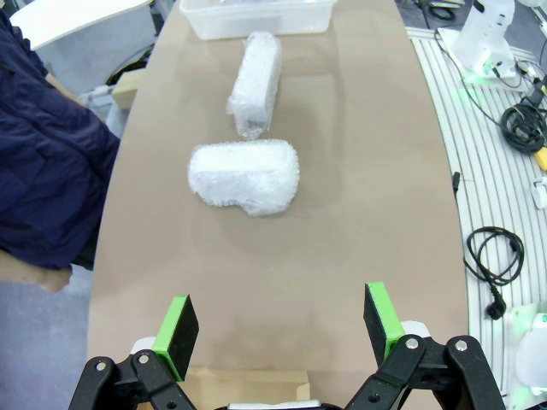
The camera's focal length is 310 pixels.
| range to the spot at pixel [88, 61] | 1.960 m |
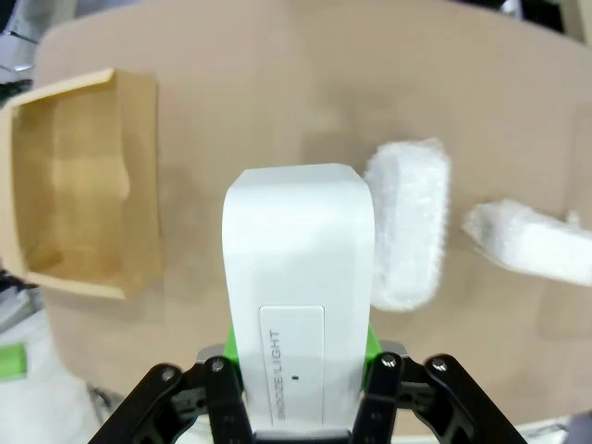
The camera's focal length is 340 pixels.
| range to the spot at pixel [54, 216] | 0.403 m |
